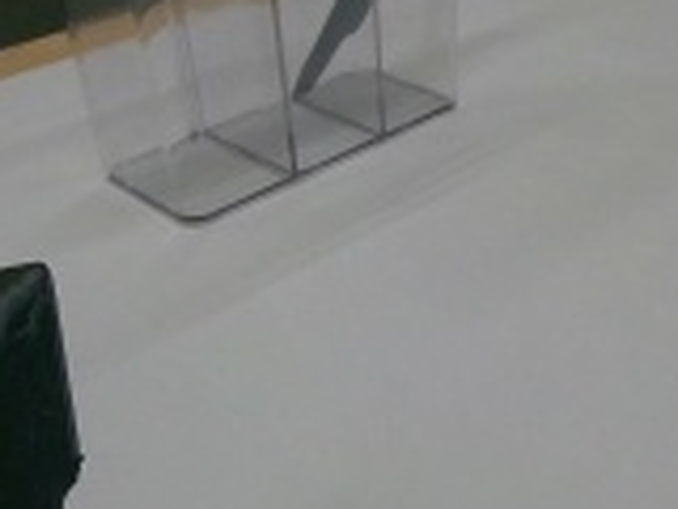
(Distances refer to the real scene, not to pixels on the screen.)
The direct distance between point 595,400 and point 510,451 works out to 0.03 m.
Point 595,400 sits 0.22 m from the camera.
Of point 527,417 and point 646,243, the one sitting further away is point 646,243.
For point 557,192 versus point 510,451, closer to the camera is point 510,451.
Point 218,273 and point 646,243 are 0.13 m apart.
The z-distance from the camera to point 218,273 is 0.28 m.
The picture puts point 10,167 at a depth of 0.36 m.
